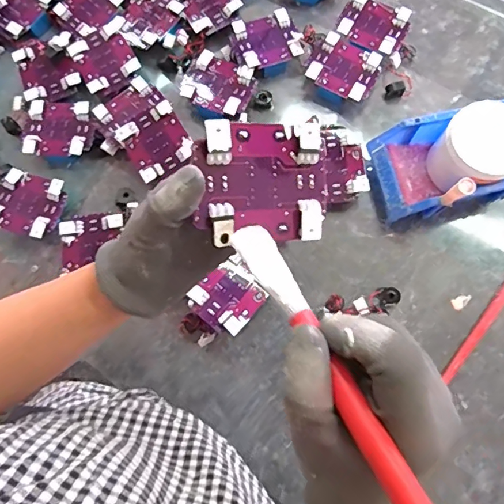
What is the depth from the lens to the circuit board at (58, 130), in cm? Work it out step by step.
Edges: (22, 132), (94, 132)
Actual size across the line of sight ≈ 10.4 cm
Size in the image = 94 − 22 = 72 px
Focal length ≈ 460 px
Depth = focal length × actual size / size in the image = 460 × 10.4 / 72 = 66.4 cm
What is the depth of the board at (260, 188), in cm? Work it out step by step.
Edges: (193, 164), (324, 164)
Actual size across the line of sight ≈ 8.9 cm
Size in the image = 324 − 193 = 131 px
Depth = focal length × actual size / size in the image = 460 × 8.9 / 131 = 31.3 cm
